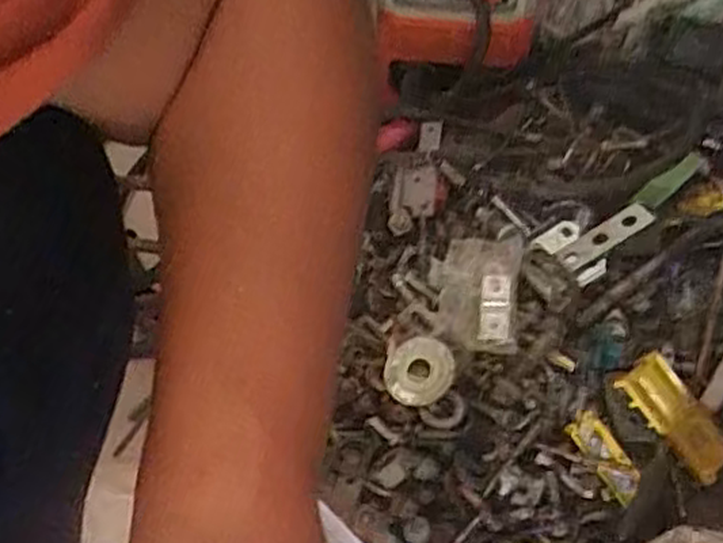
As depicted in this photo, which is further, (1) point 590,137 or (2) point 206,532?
(1) point 590,137

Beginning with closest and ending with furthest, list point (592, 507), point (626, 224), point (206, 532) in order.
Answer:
point (206, 532), point (592, 507), point (626, 224)

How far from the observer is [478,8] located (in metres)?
0.737

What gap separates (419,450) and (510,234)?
165mm

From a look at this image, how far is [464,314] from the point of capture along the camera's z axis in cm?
56.0

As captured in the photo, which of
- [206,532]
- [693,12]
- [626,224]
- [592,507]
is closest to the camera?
[206,532]

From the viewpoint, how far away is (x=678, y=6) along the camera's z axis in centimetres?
68.2

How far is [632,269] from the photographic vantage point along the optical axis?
0.566 m

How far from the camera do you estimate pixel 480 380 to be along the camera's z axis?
0.540 meters

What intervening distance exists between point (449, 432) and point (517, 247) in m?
0.139

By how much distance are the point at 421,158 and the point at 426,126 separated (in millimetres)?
51

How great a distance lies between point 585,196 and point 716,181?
99 millimetres

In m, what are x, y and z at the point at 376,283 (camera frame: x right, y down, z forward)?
(0.011, 0.008, 0.593)

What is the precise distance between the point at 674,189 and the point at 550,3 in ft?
1.094

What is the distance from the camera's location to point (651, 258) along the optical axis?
563 mm

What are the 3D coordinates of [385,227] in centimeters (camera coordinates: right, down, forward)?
(1.8, -3.3, 61.1)

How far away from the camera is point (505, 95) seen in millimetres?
693

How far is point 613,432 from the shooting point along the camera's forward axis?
20.40 inches

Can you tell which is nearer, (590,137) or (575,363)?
(575,363)

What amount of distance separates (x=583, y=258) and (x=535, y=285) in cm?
4.0

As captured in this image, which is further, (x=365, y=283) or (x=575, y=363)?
(x=365, y=283)

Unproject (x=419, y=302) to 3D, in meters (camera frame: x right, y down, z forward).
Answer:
(0.041, 0.021, 0.571)

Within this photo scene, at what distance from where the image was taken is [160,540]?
0.161 m
